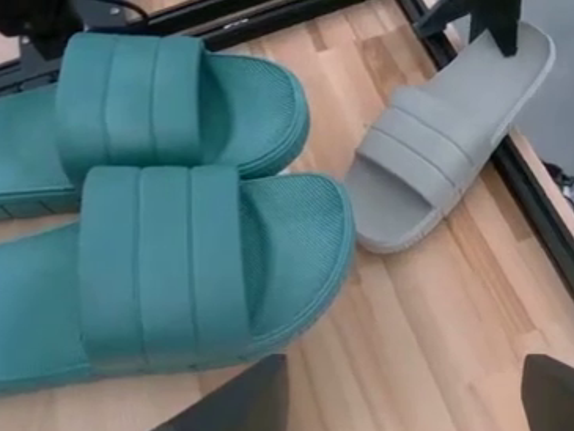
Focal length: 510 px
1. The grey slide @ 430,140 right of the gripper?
yes
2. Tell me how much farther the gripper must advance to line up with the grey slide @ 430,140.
33.9 centimeters
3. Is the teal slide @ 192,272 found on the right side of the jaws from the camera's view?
no
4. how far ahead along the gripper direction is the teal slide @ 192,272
12.5 centimeters
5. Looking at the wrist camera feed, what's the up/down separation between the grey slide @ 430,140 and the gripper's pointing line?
1.8 centimeters up
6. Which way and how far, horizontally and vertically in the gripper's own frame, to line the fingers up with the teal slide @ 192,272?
8.9 centimeters left, 2.2 centimeters down
